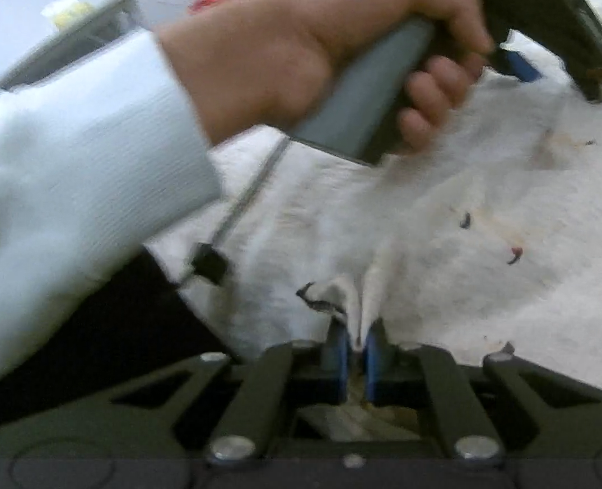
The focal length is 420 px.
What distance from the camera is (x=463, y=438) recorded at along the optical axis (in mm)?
58

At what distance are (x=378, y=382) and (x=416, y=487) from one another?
0.146 feet

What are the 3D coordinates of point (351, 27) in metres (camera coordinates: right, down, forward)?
(0.018, -0.085, 0.147)

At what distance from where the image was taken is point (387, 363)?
97 mm

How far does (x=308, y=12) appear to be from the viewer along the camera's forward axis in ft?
0.467

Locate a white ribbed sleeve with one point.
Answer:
(37, 188)

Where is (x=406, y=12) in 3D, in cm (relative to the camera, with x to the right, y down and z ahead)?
(4.2, -9.8, 15.2)

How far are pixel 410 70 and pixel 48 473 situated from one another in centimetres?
17.8

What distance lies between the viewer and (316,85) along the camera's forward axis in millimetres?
153

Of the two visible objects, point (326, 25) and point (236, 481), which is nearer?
point (236, 481)

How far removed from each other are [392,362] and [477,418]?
0.117ft

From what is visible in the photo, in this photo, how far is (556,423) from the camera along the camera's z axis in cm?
5.6

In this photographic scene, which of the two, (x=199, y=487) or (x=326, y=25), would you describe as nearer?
(x=199, y=487)

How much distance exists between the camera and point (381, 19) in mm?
148

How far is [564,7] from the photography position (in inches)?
5.76

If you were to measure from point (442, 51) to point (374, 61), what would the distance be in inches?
1.45

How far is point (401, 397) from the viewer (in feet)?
0.302
